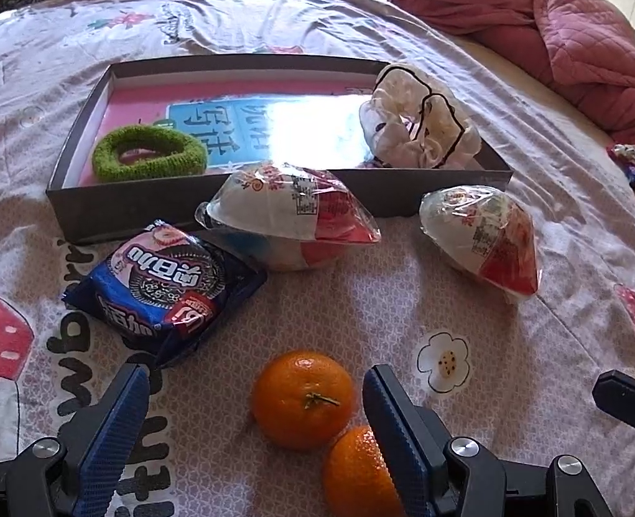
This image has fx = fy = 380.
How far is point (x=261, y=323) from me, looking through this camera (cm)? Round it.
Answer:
17 cm
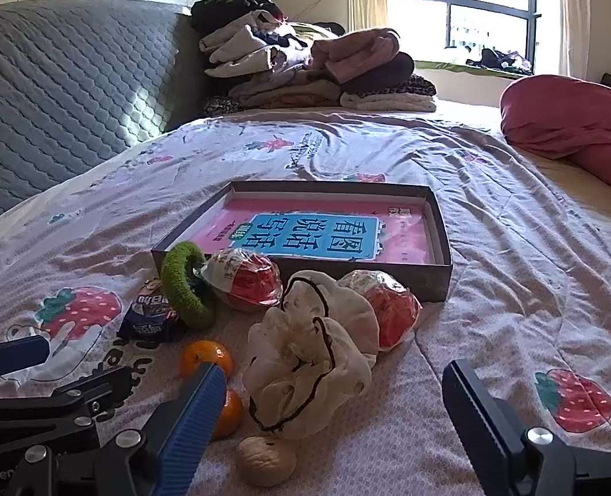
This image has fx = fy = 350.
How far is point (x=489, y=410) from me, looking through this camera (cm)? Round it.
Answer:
8 cm
